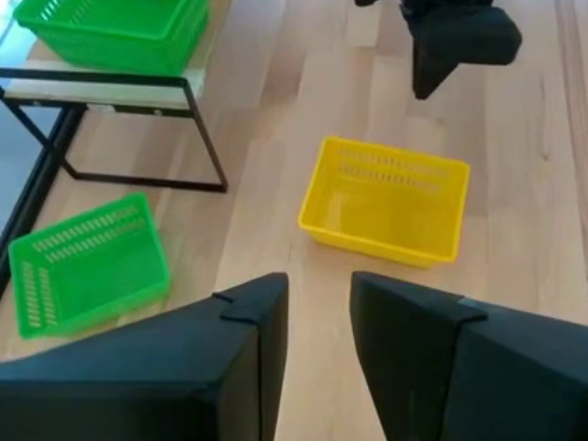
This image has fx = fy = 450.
Taking 30 centimetres as the threshold, is point (192, 41) beyond it from the camera?
yes
For this image, determine the depth of the loose green basket at pixel (87, 263). In centimetres, please. Don't use digits.
fifty-one centimetres
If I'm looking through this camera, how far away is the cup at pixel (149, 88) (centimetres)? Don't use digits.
not in this picture
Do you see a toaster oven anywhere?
no
Range to point (370, 164) (centimetres)? Don't use digits.
fifty-one centimetres
